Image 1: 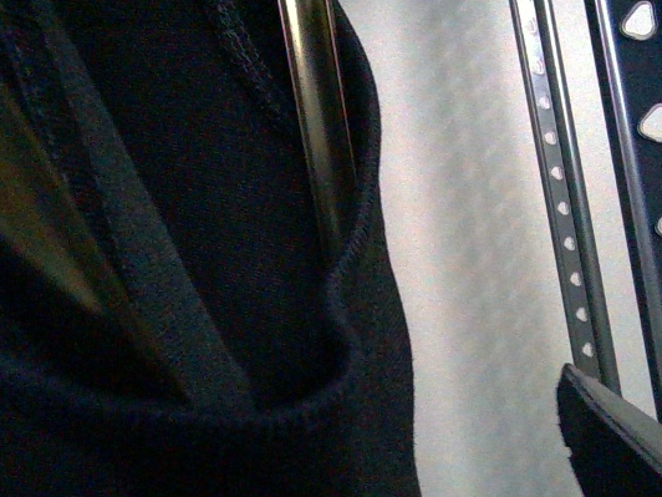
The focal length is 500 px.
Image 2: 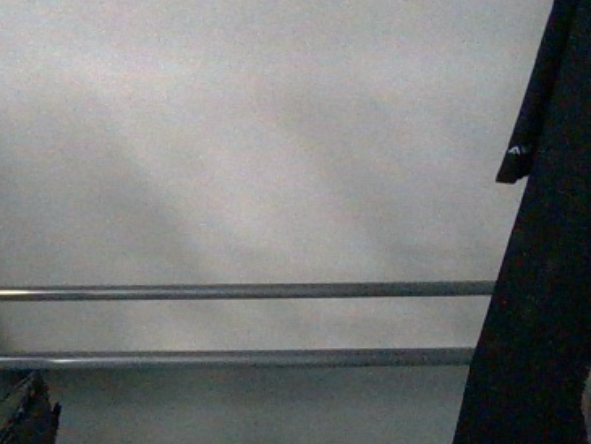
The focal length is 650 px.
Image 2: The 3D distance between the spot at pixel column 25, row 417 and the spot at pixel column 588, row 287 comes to 73.5 cm.
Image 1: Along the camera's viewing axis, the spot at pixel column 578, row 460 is 9.0 cm out.
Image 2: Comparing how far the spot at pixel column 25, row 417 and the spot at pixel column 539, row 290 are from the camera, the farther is the spot at pixel column 539, row 290.
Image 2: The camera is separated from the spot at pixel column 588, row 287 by 72.7 cm.
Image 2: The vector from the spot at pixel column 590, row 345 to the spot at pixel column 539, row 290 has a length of 8.4 cm.
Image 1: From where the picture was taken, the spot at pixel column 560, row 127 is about 74.7 cm away.
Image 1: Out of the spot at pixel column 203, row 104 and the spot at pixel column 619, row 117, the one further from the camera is the spot at pixel column 619, row 117.
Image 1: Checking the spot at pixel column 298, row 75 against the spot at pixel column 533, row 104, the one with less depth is the spot at pixel column 298, row 75.
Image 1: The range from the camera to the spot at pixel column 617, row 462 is 7.9 cm.
